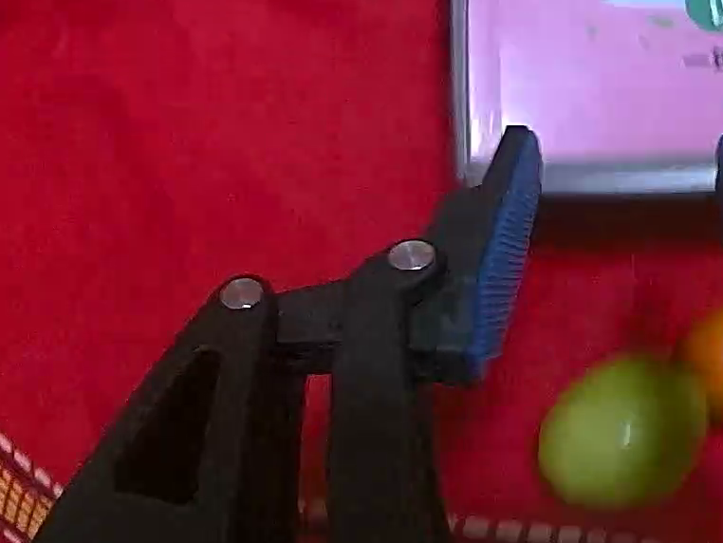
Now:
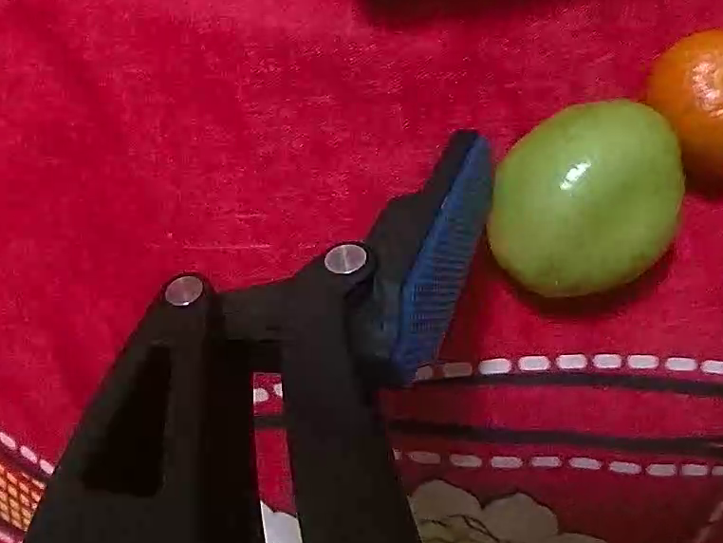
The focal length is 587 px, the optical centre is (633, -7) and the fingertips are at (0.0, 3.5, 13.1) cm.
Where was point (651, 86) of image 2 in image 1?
[689, 341]
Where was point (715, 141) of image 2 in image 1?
out of view
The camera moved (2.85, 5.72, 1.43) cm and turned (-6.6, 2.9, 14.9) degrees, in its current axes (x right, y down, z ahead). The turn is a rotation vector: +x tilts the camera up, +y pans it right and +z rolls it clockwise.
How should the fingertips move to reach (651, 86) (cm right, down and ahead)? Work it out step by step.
Match in image 1: (689, 341)
Lens distortion: too large to triangulate
Estimated depth ≈ 14.5 cm
Right of the camera = (x - centre x) · depth / focal length = (651 - 633) · 14.5 / 587 = 0.4 cm
Down from the camera = (y - centre y) · depth / focal length = (86 - (-7)) · 14.5 / 587 = 2.3 cm
Offset = (right, down, depth) - fingertips = (0.4, 2.3, 14.5) - (0.0, 3.5, 13.1) = (0.4, -1.2, 1.4) cm
Between the fingers? no
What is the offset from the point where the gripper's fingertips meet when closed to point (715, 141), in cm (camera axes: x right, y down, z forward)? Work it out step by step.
Match in image 1: out of view, so can't triangulate
Estimated depth ≈ 13.7 cm
Right of the camera ≈ 2.0 cm
Down from the camera ≈ 3.6 cm
Offset = (right, down, depth) - fingertips = (2.0, 3.6, 13.7) - (0.0, 3.5, 13.1) = (2.0, 0.1, 0.6) cm
Between the fingers? maybe
